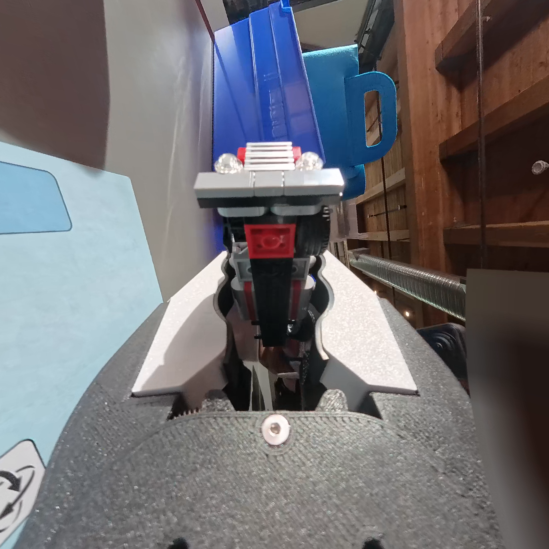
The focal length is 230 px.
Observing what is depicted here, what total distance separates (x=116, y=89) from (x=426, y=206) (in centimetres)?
428.7

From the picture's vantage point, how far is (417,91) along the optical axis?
128.99 inches

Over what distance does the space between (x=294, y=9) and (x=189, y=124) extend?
5.44 m

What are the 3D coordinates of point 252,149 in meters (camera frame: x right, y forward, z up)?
(-0.008, 0.082, 0.044)

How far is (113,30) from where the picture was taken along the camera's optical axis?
0.10 metres

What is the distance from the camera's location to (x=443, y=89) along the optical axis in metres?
3.25

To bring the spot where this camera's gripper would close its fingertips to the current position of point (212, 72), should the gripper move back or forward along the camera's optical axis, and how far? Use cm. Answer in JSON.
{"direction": "forward", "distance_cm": 11.9}

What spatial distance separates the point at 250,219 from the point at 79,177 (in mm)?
58

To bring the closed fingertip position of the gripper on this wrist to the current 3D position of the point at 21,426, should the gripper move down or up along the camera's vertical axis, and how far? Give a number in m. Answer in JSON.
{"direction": "down", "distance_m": 0.051}

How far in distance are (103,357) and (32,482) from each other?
0.101 feet

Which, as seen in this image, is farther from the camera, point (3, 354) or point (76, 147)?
point (76, 147)

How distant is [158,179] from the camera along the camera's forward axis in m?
0.12

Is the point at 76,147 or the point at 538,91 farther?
the point at 538,91

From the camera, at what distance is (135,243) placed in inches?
3.94

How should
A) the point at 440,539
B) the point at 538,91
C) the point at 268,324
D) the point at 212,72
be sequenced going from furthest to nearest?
the point at 538,91, the point at 212,72, the point at 268,324, the point at 440,539

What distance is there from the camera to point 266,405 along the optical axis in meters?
0.32

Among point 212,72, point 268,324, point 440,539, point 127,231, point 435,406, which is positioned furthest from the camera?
point 212,72

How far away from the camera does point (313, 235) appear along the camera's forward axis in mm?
76

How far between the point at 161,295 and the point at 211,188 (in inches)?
2.81

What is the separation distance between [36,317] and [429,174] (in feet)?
14.46

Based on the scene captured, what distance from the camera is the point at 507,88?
8.317ft

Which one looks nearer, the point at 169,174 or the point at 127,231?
the point at 127,231

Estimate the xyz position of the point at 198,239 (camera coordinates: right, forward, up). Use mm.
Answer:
(-55, 168, 25)

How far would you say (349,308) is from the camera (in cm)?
8.8

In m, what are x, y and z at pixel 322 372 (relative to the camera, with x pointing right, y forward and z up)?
(0.015, 0.073, -0.031)

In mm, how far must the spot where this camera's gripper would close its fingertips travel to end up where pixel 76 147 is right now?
104

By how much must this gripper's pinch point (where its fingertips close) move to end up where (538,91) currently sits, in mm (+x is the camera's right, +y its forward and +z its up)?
(2269, 1829, 1562)
